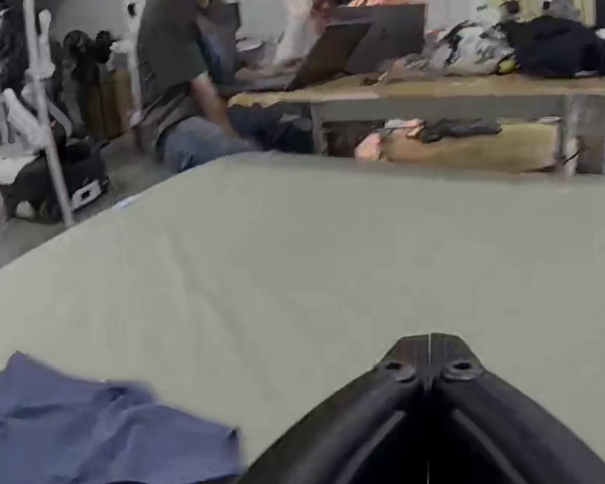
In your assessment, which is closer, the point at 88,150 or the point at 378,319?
the point at 378,319

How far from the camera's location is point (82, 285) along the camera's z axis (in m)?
0.62

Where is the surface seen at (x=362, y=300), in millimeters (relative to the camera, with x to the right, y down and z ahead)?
(69, 71, 528)

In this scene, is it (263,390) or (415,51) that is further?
(415,51)

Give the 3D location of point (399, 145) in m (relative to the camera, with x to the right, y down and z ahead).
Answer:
(0.366, -0.367, 1.623)

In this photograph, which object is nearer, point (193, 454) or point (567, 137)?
point (193, 454)

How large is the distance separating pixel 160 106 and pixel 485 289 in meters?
1.31

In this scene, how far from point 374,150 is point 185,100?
72.0 cm

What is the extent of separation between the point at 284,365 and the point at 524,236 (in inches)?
16.04

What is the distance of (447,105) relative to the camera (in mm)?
1096

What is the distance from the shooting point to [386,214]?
0.74 m

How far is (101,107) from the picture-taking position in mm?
4093

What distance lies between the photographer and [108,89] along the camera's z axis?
4097 millimetres

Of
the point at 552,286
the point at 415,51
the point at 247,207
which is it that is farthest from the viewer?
the point at 415,51

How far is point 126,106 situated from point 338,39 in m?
3.92

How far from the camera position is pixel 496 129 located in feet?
5.32

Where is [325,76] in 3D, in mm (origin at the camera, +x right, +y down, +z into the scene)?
(54, -474, 1206)

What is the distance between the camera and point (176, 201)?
0.90 metres

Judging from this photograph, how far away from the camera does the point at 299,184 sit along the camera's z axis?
36.80 inches

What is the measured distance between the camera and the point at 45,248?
0.73 meters

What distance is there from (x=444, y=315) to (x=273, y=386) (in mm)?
203

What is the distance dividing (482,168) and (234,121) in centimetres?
85.6

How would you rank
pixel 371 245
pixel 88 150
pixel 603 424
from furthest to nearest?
pixel 88 150 > pixel 371 245 > pixel 603 424
